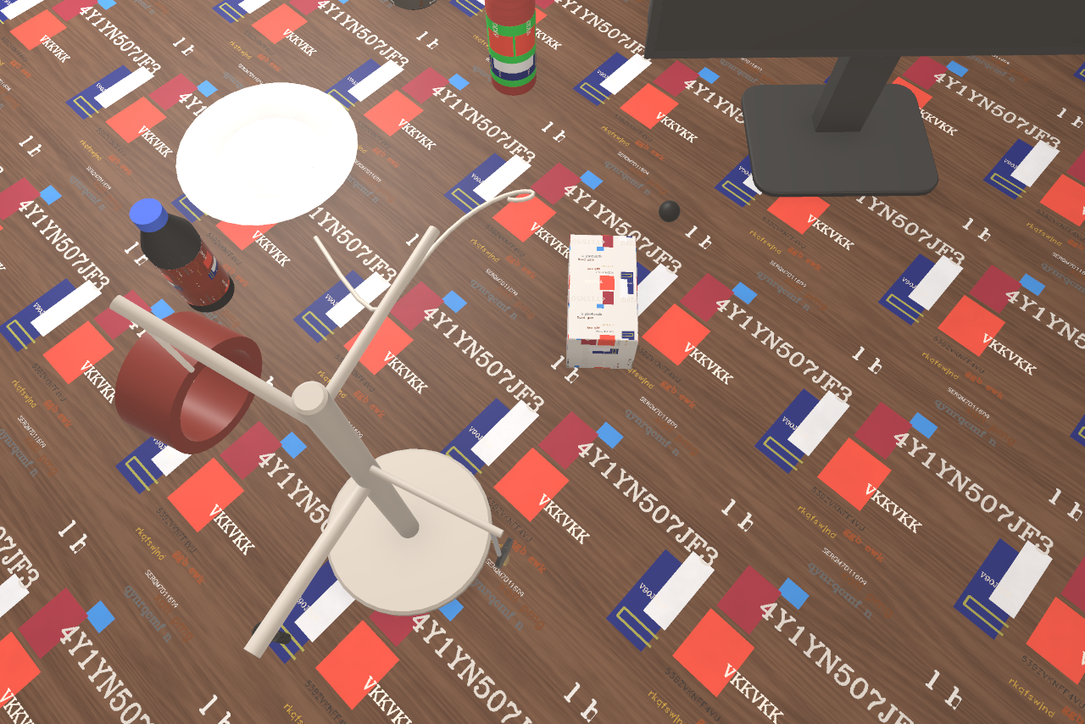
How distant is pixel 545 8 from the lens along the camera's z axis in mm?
1030

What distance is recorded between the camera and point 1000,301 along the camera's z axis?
0.84 metres

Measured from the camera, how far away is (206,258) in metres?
0.78

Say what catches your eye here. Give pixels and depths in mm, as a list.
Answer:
- key (504, 554): 599 mm

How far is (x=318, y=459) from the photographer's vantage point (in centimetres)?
76.5

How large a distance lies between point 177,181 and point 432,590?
588 mm

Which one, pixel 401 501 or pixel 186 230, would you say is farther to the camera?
pixel 186 230

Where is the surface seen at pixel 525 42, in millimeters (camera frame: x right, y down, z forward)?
(-20, -379, 896)

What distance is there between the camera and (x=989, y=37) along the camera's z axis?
2.572 ft

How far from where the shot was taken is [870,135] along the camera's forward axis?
0.92m

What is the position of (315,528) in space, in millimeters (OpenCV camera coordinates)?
(-221, 162, 736)

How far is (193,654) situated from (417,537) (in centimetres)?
22.5

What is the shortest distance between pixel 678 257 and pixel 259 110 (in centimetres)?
55.2

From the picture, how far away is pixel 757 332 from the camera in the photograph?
823 millimetres

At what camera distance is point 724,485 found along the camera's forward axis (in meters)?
0.75

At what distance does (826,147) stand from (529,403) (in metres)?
0.49

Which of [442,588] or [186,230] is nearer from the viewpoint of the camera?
[442,588]

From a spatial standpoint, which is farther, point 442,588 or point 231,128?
point 231,128
